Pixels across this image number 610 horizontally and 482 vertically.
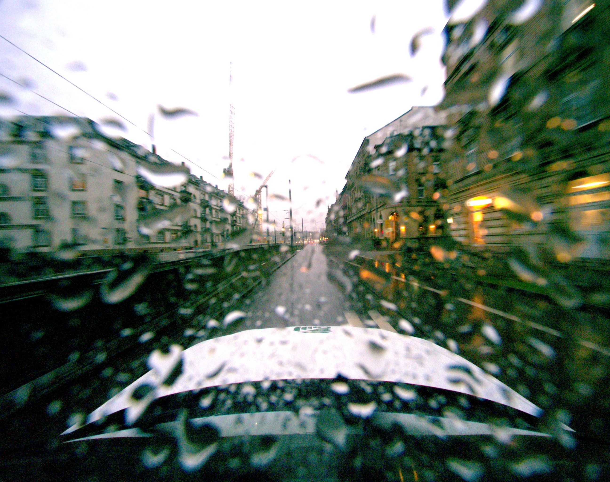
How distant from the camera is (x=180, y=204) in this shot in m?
43.9

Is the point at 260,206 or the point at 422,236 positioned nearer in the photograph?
the point at 260,206

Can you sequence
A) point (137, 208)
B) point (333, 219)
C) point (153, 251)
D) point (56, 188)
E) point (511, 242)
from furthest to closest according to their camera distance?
point (333, 219) > point (153, 251) > point (137, 208) > point (56, 188) > point (511, 242)

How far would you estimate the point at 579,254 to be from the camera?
9309mm

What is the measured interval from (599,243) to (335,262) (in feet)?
125

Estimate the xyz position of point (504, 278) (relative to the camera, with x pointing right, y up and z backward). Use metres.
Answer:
(6.79, -1.33, -7.92)

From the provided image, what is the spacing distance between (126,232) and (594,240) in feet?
135

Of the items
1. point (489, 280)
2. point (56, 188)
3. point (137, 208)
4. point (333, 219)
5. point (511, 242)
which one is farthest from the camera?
point (333, 219)

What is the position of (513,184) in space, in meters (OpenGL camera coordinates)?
(10.41, 2.78, -11.61)

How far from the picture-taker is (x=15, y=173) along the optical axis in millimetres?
25943

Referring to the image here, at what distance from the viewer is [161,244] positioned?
38.0 meters

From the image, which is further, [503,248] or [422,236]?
[422,236]

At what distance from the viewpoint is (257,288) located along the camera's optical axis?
734 cm

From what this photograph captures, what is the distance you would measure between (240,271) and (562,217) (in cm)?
1337

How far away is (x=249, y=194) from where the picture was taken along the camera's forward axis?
560 inches

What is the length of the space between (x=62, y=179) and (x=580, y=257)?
43.9 m

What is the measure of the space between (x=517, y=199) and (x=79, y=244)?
40.8 meters

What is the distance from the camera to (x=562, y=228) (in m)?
9.57

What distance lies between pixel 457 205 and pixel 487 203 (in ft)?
10.6

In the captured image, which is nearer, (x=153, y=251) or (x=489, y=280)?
(x=489, y=280)

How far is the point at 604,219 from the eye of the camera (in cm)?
827

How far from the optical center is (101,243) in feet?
89.1

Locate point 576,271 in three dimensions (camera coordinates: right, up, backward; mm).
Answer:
(9664, -1117, -8251)
